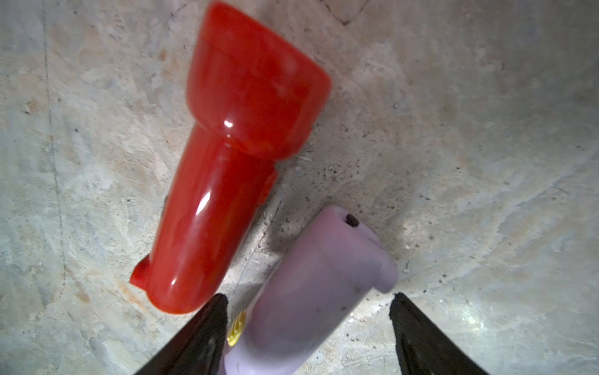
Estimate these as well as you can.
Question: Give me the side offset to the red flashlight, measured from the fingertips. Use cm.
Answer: left: 1.4

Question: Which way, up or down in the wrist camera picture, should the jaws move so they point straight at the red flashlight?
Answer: up

